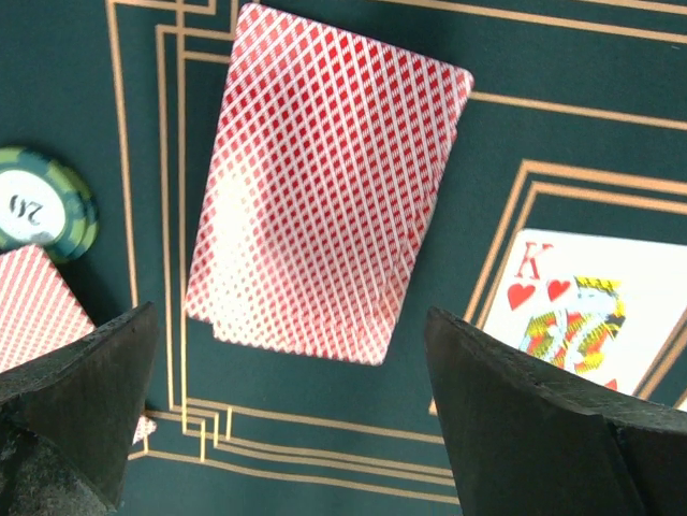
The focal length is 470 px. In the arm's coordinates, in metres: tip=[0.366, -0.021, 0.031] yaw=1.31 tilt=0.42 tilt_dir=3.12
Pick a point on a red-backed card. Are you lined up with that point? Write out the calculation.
Red-backed card: pixel (341, 110)
Where the gripper would land: (293, 300)
Gap right in the picture ≈ 0.013 m
Gap up in the picture ≈ 0.063 m
Picture right, in the arm's axes = (cos(yaw), sin(yaw)) = (cos(1.31), sin(1.31)) = (0.258, 0.966)
Picture up, in the arm's axes = (-sin(yaw), cos(yaw)) = (-0.966, 0.258)
Move = gap right × picture right + gap up × picture up = 0.013 × (0.258, 0.966) + 0.063 × (-0.966, 0.258) = (-0.058, 0.029) m
Target = tip + move = (0.366, -0.021) + (-0.058, 0.029) = (0.308, 0.008) m
Length of the move = √((-0.058)² + 0.029²) = 0.065 m
Lined up (within 0.02 m)? 0.065 ≥ 0.02, so no
